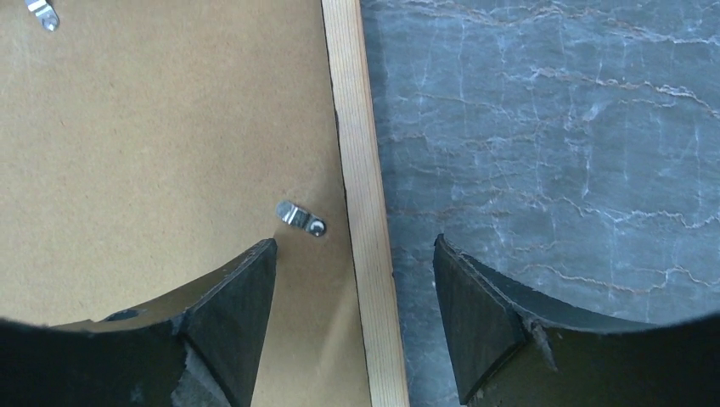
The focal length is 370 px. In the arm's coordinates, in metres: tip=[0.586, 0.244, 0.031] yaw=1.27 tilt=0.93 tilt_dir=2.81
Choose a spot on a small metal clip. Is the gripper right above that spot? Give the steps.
Small metal clip: at (295, 216)
Going straight down, the gripper lands at: (354, 246)
Offset right in the image ≈ -0.025 m
Offset up in the image ≈ 0.012 m
Image right, in the arm's axes = (cos(yaw), sin(yaw)) = (cos(1.27), sin(1.27)) = (0.296, 0.955)
Image up, in the arm's axes = (-sin(yaw), cos(yaw)) = (-0.955, 0.296)
Move = offset right · image right + offset up · image up = -0.025 · (0.296, 0.955) + 0.012 · (-0.955, 0.296) = (-0.019, -0.020) m
Target = tip + move = (0.586, 0.244) + (-0.019, -0.020) = (0.567, 0.224) m
Length of the move = √((-0.019)² + (-0.020)²) = 0.028 m
Lined up (within 0.02 m)? 0.028 ≥ 0.02, so no
